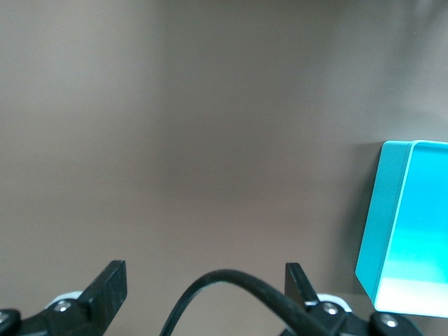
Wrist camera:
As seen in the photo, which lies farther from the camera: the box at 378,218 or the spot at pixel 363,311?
the spot at pixel 363,311
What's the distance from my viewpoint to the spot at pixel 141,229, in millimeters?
~523 millimeters
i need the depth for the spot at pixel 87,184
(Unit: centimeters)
~50.8 centimeters
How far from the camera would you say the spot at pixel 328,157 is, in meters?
~0.493 meters
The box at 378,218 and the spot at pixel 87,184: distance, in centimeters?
~53.4 centimeters
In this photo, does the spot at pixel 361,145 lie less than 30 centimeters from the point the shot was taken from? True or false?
false
